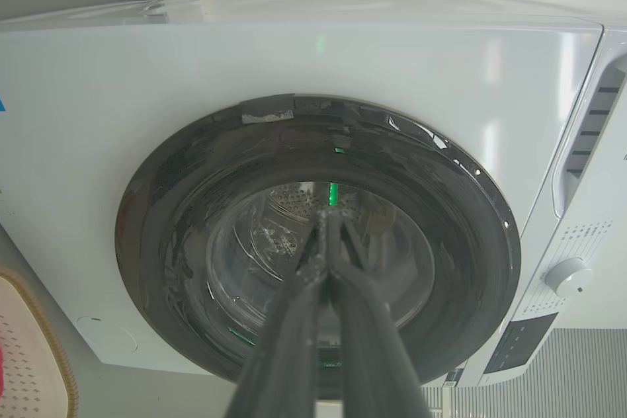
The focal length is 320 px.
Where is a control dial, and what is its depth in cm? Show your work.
Pixel: (569, 278)
Edges: (554, 292), (583, 262)
Size in pixels = √((583 - 554)² + (292 - 262)²) = 42 px
Real size ≈ 5.7 cm
Distance = focal length · real size / size in pixels = 320 · 5.7 / 42 = 43.4 cm
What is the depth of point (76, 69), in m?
0.313
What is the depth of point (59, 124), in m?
0.347
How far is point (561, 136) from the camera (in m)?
0.348
